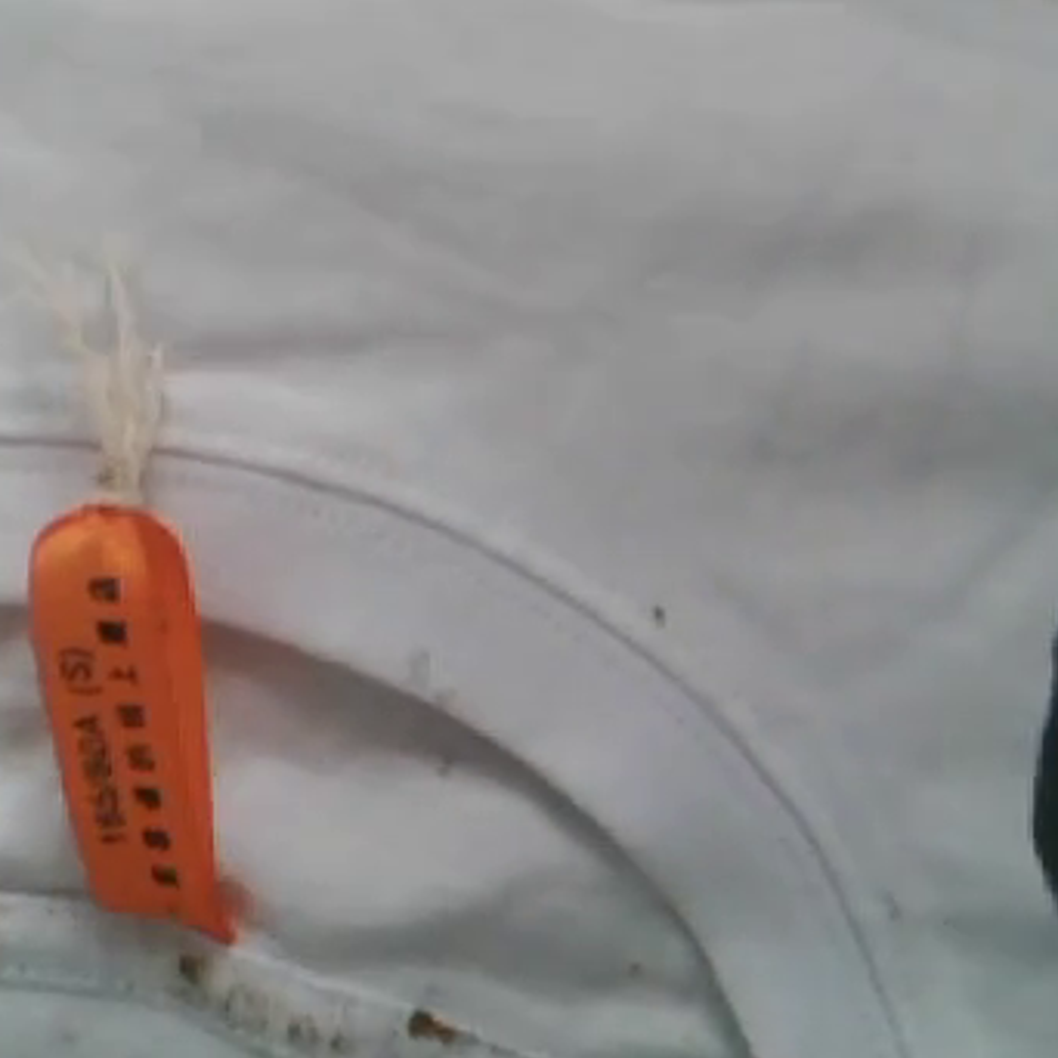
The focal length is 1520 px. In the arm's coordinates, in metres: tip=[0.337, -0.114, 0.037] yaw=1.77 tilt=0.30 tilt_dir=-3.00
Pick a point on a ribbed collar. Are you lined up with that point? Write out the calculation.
Ribbed collar: pixel (450, 583)
Where the gripper would land: (450, 573)
Error right in the picture ≈ 0.000 m
Error up in the picture ≈ -0.001 m
Picture right, in the arm's axes = (cos(yaw), sin(yaw)) = (cos(1.77), sin(1.77)) = (-0.198, 0.980)
Picture up, in the arm's axes = (-sin(yaw), cos(yaw)) = (-0.980, -0.198)
Move = error right · picture right + error up · picture up = 0.000 · (-0.198, 0.980) + (-0.001) · (-0.980, -0.198) = (0.001, 0.000) m
Target = tip + move = (0.337, -0.114) + (0.001, 0.000) = (0.338, -0.114) m
Distance to move = √(0.001² + 0.000²) = 0.001 m
Lined up (within 0.02 m)? 0.001 < 0.02, so yes
